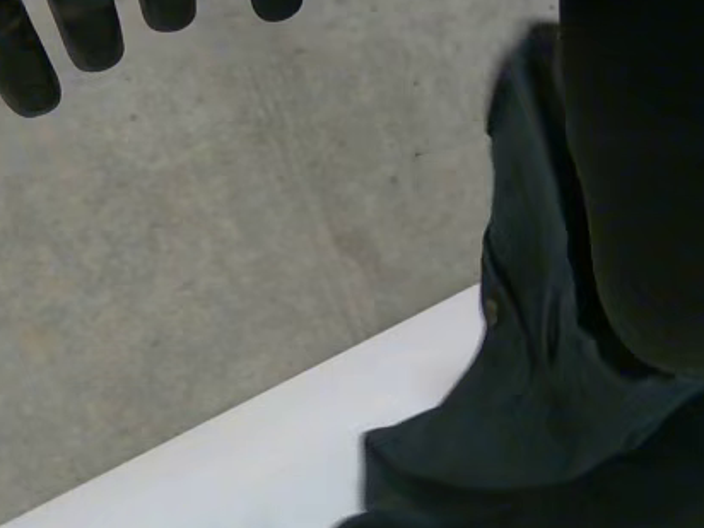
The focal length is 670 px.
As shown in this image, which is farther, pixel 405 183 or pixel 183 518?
pixel 405 183

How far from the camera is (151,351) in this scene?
0.68 meters

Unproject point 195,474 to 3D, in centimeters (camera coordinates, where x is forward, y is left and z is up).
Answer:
(62.1, 14.7, -19.8)

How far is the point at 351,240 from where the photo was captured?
74.2cm

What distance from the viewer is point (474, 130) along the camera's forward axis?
0.78 meters

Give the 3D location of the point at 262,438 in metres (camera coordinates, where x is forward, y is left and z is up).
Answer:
(0.646, 0.088, -0.169)

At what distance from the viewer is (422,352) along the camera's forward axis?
0.70 metres

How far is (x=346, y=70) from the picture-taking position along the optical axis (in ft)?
2.35

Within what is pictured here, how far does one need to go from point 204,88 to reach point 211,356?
277 millimetres

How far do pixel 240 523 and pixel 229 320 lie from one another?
221 mm

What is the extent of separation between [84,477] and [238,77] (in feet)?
1.44

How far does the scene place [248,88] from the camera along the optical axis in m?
0.68

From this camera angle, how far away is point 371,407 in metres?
0.65

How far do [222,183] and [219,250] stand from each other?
0.226 ft

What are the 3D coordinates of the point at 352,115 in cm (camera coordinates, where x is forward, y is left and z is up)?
(72.4, 0.0, 16.0)

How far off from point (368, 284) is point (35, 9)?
43.5 centimetres

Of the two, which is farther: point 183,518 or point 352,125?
point 352,125

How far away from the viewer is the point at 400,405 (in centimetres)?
63.7

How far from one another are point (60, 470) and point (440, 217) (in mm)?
490

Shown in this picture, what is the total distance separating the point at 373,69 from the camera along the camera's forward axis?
72.7cm
